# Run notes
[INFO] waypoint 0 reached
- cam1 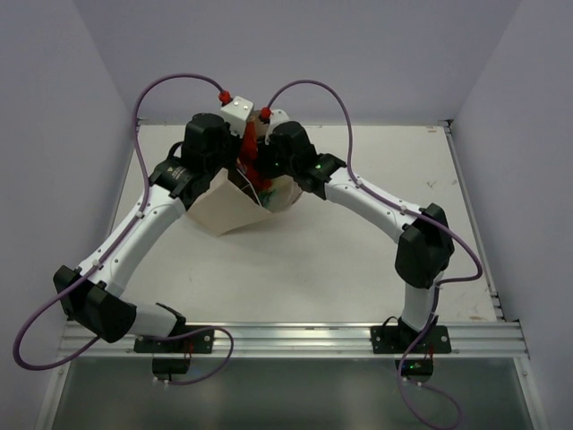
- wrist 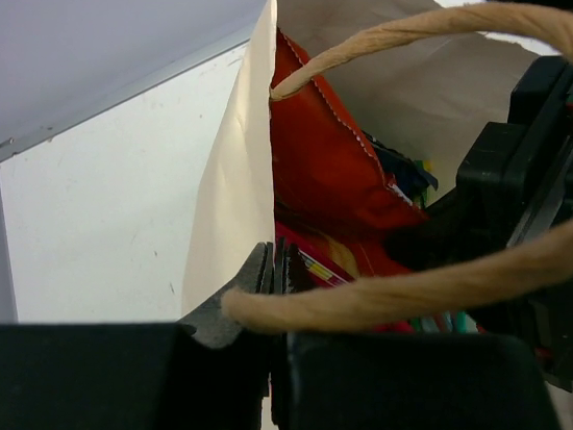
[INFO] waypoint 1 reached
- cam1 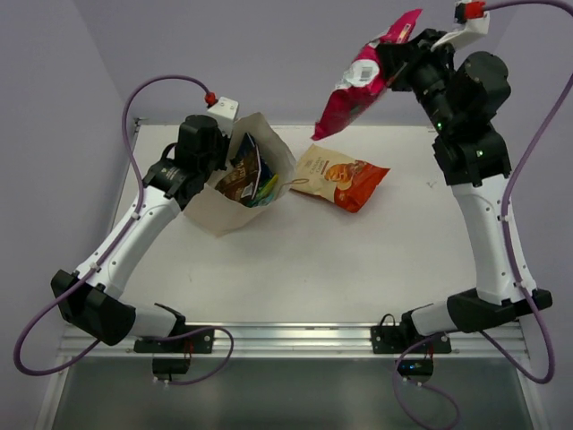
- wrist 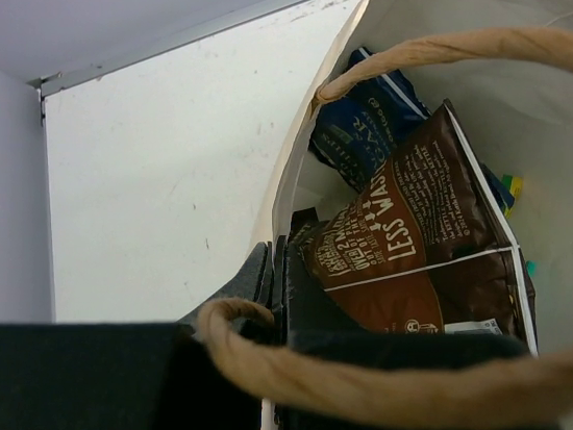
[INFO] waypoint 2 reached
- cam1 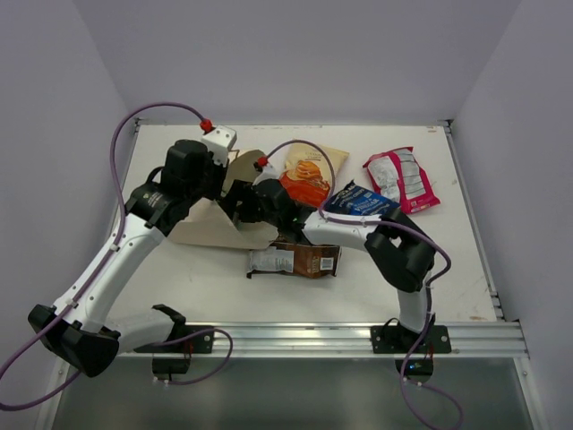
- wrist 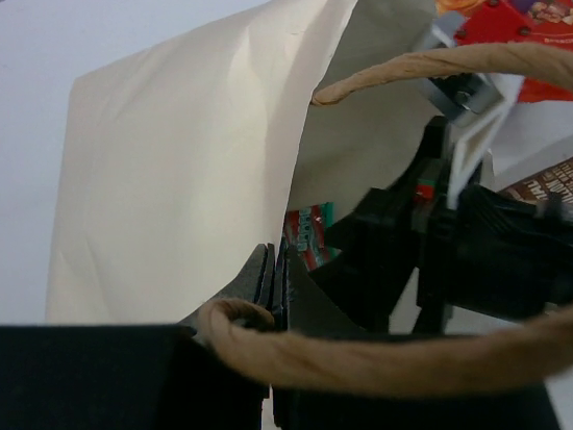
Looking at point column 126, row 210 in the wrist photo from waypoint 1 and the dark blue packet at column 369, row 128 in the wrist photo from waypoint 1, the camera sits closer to the dark blue packet at column 369, row 128 in the wrist photo from waypoint 1.
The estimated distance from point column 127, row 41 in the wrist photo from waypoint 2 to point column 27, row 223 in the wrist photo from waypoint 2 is 23.7 cm.
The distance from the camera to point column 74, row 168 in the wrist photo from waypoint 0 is 55.9 cm.
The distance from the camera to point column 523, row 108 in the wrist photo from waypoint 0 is 11.9 cm.
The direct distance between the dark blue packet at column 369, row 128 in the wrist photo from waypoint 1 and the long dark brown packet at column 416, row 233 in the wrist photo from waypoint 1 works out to 7.2 cm.
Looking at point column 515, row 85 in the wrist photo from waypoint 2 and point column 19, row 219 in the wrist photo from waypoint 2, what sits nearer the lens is point column 515, row 85 in the wrist photo from waypoint 2.
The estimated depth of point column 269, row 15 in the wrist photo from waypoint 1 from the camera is 51.3 cm.
